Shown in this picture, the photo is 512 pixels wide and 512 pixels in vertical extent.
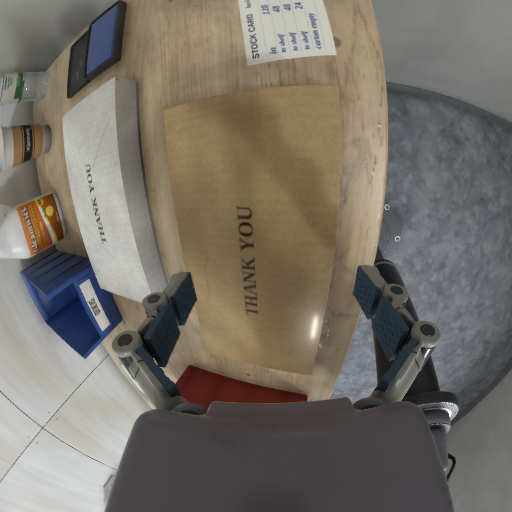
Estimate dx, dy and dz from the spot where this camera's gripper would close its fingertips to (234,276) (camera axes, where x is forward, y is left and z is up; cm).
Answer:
(5.3, 3.1, 0.0)

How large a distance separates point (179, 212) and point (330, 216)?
123mm

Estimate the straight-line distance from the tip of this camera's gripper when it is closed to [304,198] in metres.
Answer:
0.061

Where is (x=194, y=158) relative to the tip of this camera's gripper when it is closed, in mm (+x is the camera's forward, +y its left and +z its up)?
(15, 60, 93)

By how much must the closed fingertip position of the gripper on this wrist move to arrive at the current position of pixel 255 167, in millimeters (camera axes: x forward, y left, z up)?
(5, 12, 79)

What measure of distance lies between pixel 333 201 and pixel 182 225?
0.414 feet

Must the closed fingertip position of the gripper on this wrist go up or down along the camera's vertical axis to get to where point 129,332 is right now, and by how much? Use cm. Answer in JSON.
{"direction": "down", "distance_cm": 1.7}

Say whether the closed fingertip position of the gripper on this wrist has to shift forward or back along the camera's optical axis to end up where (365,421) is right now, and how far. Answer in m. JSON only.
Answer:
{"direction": "back", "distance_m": 0.103}

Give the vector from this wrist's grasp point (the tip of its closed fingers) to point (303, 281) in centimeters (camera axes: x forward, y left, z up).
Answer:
(3.3, -2.6, -0.3)

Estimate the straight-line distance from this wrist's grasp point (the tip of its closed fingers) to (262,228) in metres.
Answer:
0.046

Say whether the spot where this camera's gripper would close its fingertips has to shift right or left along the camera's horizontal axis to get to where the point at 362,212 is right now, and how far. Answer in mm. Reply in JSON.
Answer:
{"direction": "right", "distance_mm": 79}

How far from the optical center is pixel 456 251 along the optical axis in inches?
32.44

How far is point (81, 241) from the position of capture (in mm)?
329

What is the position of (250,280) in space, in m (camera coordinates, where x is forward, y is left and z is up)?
(0.188, 0.005, -0.021)

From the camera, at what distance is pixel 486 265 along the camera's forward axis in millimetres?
766

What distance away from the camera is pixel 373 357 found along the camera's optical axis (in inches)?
50.90

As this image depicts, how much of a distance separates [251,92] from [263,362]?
26.2 centimetres

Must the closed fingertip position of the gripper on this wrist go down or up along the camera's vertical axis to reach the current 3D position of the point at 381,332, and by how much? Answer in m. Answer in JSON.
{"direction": "down", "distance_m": 0.022}

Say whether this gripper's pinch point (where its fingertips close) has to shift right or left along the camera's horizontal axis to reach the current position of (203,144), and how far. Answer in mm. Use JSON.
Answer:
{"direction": "left", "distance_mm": 51}

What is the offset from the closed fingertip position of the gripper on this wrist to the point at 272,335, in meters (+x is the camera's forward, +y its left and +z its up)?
(0.072, -0.005, -0.062)
